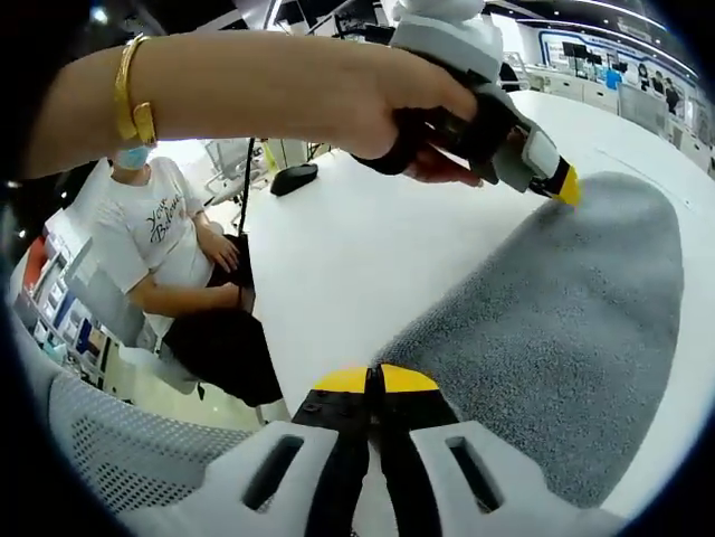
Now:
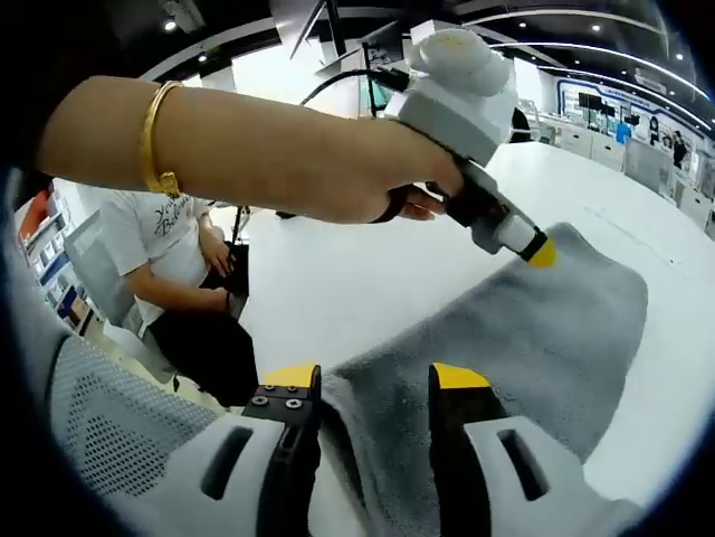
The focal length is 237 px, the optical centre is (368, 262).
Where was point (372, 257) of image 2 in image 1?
[388, 219]
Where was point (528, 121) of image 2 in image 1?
[516, 72]
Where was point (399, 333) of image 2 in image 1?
[439, 300]
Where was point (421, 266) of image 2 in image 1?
[446, 221]
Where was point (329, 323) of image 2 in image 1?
[353, 301]
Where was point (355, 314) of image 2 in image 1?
[383, 286]
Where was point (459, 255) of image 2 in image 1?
[484, 204]
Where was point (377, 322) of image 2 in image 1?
[409, 291]
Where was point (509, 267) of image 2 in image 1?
[541, 212]
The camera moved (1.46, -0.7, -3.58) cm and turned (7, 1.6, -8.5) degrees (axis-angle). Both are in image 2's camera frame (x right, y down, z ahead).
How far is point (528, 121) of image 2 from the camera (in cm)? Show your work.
Same point in image 1: (516, 72)
Lens distortion: too large to triangulate
Estimated depth ≈ 183.9 cm
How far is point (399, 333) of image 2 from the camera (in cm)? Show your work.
Same point in image 1: (439, 300)
Lens distortion: small
Corrected for the turn = (439, 300) rotated by (-7, -1.6, 8.5) degrees = (425, 340)
Disparity in x = 425 - 399 = 26 px
Pixels from centre = 425 - 368 = 57 px
Depth = (focal length · move right - pixels from centre · move ahead) / disparity = (237 · 1.46 - 57 · (-3.58)) / 26 = (346.02 - (-204.06)) / 26 = 550.08 / 26 = 21.2 cm
